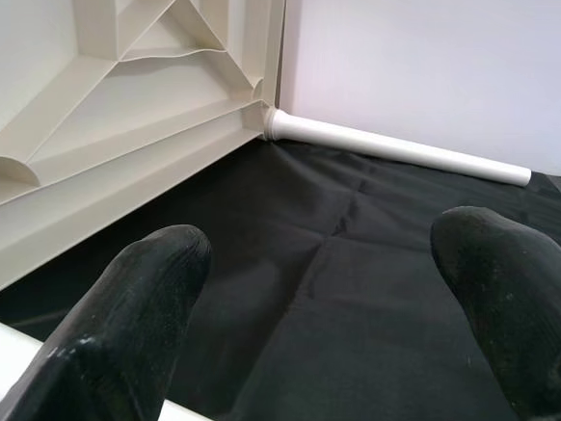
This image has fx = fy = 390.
Q: Point (x=510, y=259) or point (x=325, y=330): which one is nearer the camera?
A: Point (x=510, y=259)
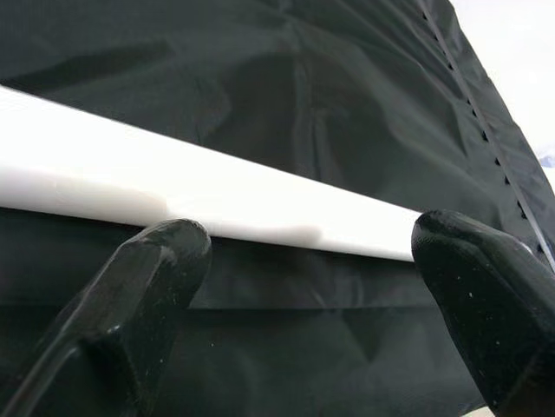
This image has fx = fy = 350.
Q: Point (x=350, y=228) or point (x=80, y=187): which one is nearer the camera?
A: Point (x=80, y=187)
